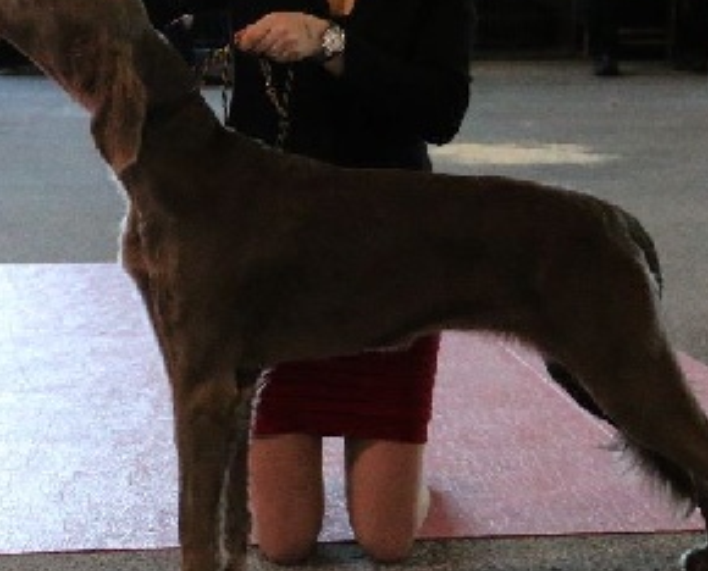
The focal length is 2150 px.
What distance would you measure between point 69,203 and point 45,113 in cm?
215

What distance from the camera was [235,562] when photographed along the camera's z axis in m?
2.31

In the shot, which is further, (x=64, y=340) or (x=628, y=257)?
(x=64, y=340)

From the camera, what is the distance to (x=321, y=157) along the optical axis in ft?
7.23

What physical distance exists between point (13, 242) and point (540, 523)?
7.81 feet

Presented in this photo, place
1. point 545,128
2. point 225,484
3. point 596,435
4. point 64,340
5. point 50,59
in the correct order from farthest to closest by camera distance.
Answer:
point 545,128, point 64,340, point 596,435, point 225,484, point 50,59

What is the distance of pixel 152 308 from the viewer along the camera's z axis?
202cm

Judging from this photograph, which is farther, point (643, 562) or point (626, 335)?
point (643, 562)

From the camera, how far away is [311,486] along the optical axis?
248 cm

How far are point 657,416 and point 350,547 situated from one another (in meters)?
0.58

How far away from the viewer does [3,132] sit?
6.95 m

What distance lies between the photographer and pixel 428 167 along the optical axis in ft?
7.79

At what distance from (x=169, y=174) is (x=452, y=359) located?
1.52 metres

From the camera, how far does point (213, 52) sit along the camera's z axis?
198 cm

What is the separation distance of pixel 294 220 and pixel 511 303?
22cm

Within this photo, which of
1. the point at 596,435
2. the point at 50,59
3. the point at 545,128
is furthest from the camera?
the point at 545,128

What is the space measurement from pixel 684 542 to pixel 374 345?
25.5 inches

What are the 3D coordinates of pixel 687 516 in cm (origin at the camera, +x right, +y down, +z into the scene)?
(36, 25, 232)

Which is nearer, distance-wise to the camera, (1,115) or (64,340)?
(64,340)

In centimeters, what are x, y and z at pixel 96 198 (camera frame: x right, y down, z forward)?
(-64, -22, 542)

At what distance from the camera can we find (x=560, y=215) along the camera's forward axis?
199cm

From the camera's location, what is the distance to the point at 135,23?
1787 millimetres

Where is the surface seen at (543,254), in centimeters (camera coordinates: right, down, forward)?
(17, -3, 199)
